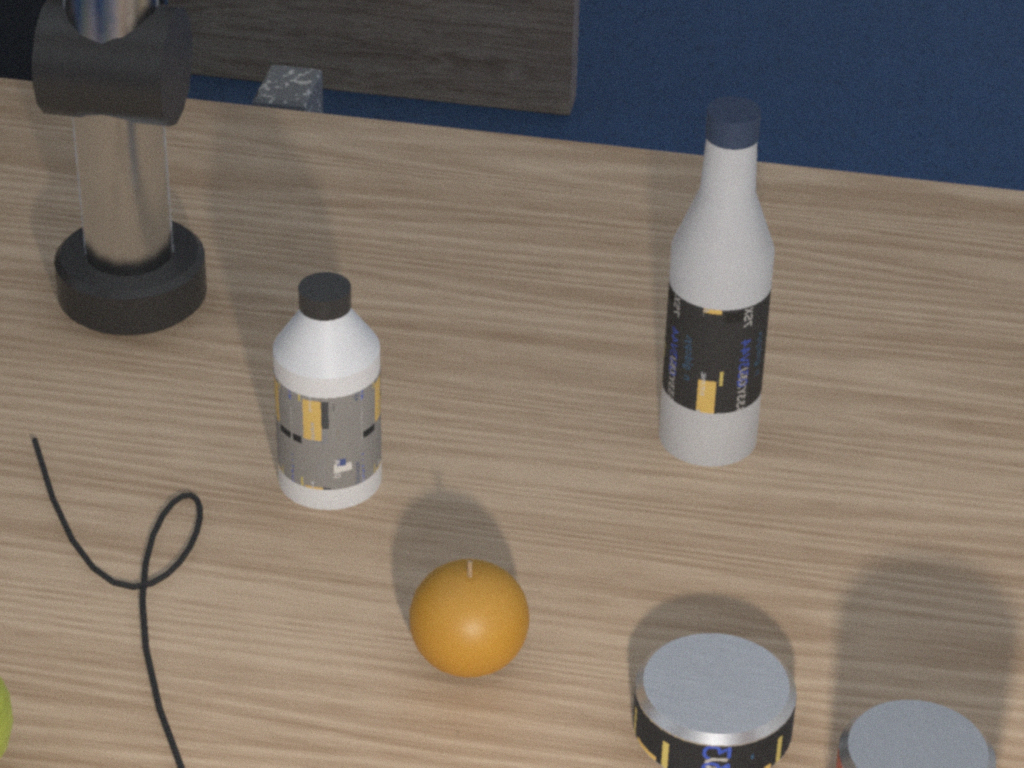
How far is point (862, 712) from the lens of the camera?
1254mm

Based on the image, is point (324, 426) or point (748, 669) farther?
point (324, 426)

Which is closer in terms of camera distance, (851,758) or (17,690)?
(851,758)

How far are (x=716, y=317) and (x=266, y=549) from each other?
11.50 inches

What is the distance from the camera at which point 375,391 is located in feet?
4.954

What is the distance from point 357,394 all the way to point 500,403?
0.152 meters

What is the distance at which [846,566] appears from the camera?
59.31 inches

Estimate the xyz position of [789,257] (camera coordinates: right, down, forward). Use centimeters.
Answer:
(18.7, -8.5, 176.1)

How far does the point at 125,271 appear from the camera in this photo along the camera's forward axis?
1664 millimetres

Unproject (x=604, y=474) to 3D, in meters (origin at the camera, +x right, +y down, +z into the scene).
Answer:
(0.055, 0.054, 1.570)

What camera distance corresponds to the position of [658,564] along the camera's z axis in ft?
4.936

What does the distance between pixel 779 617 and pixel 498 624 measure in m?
0.176

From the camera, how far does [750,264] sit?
149.7 cm

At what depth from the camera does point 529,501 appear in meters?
1.548

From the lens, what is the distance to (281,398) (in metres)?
1.506

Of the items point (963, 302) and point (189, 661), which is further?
point (963, 302)

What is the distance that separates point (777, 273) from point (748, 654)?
41.7cm
